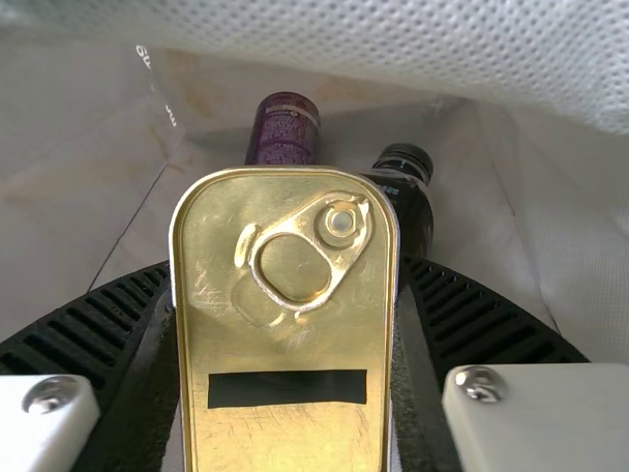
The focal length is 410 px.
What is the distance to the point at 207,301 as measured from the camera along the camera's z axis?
0.316ft

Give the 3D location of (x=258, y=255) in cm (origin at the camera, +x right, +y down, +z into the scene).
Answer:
(-1.3, 0.5, 9.6)

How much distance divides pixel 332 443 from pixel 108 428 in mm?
56

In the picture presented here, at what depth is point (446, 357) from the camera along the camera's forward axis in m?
0.075

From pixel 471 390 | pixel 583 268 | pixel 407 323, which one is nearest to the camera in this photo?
pixel 471 390

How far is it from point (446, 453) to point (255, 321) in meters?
0.053

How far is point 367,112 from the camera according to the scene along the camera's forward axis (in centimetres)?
39.8

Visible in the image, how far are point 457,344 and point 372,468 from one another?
0.046 meters

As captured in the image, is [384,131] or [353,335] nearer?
[353,335]

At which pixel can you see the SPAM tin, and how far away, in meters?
(286, 336), 0.098 meters

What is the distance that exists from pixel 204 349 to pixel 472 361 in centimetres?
6.0

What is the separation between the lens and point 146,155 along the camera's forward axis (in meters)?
0.315

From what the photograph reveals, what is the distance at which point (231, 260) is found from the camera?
0.315 feet

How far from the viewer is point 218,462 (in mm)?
98

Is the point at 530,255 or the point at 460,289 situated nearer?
the point at 460,289

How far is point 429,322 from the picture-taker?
8.6 cm

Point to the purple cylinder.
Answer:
(282,129)

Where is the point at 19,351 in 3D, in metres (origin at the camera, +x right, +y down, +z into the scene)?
(-0.055, 0.021, 0.075)

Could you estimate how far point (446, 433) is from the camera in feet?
0.198

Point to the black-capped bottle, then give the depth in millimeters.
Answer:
(407, 197), 234 millimeters
